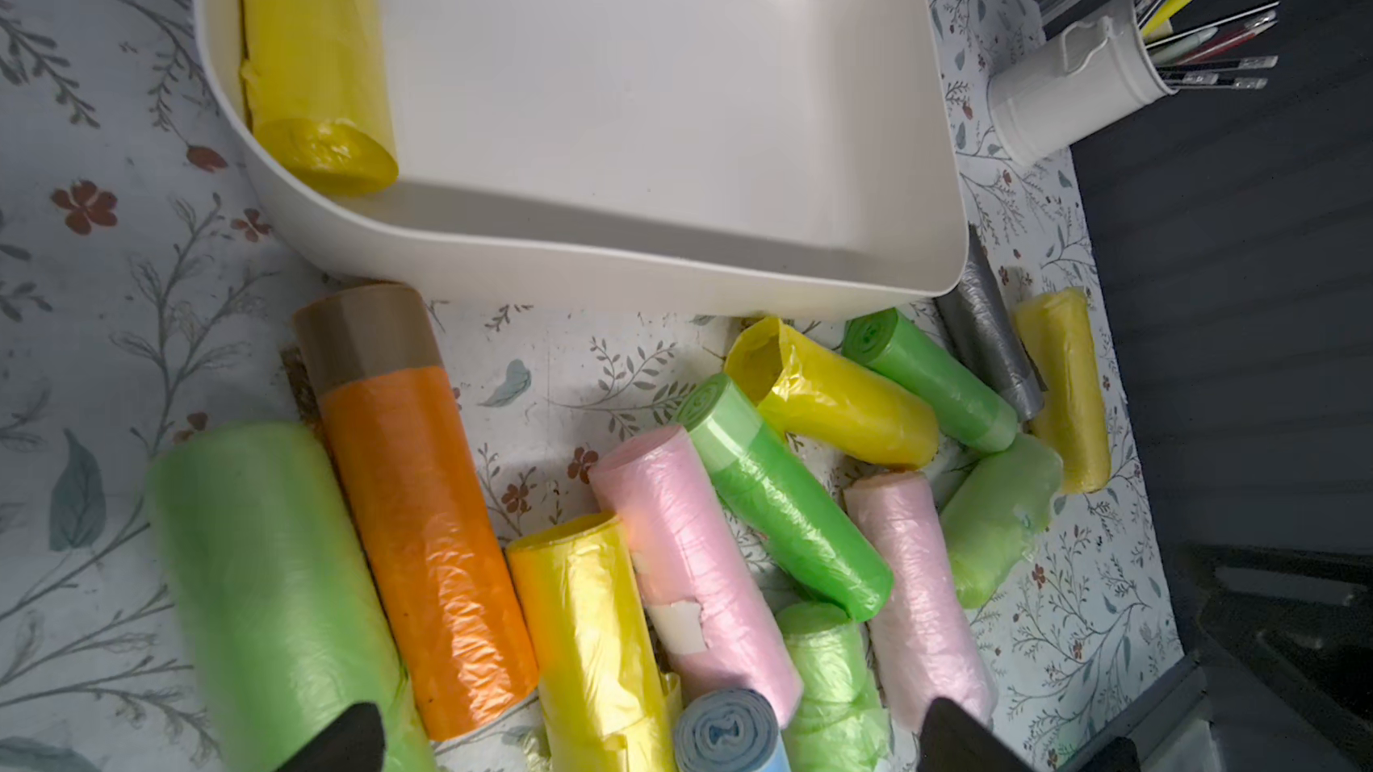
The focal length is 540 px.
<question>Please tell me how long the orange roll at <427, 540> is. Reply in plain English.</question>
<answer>Estimated 0.146 m.</answer>
